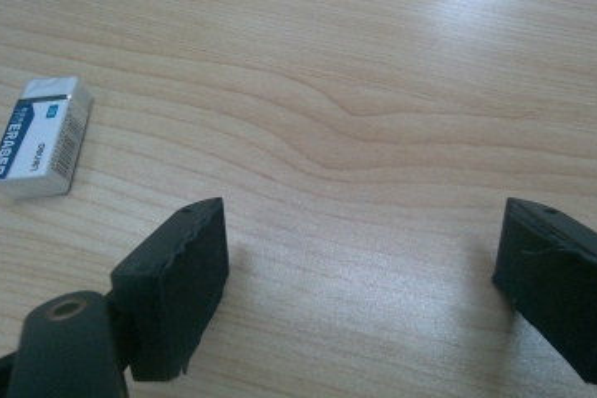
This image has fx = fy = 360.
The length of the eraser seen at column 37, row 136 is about 45 mm.
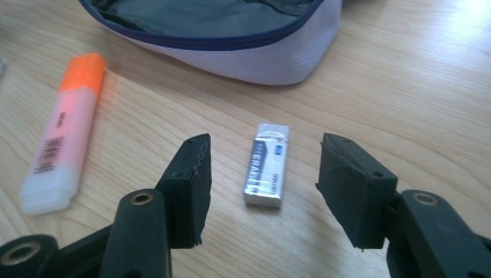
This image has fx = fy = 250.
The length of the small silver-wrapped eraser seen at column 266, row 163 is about 43 mm.
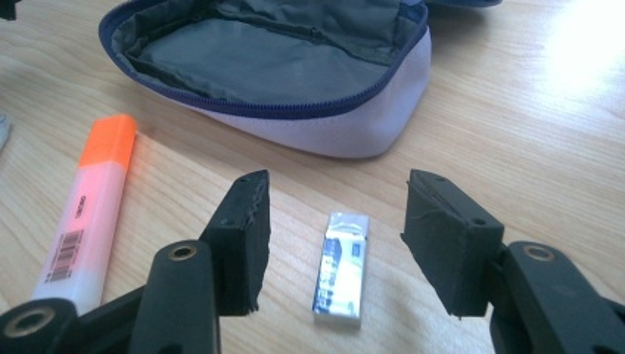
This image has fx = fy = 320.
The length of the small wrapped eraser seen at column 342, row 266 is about 43 mm.
